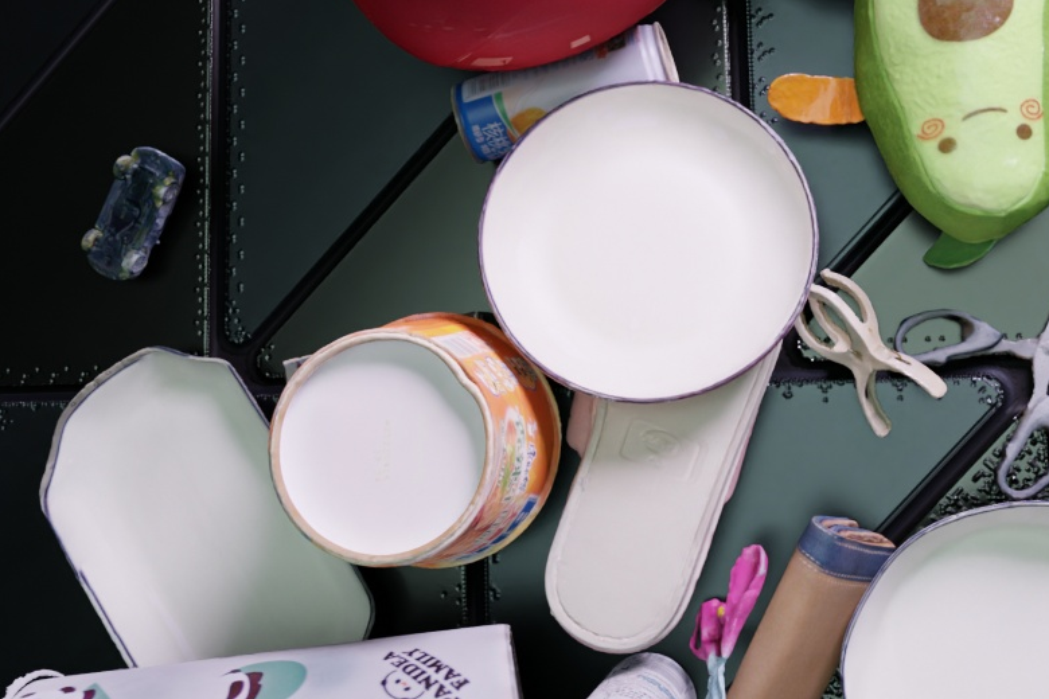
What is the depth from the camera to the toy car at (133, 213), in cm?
81.9
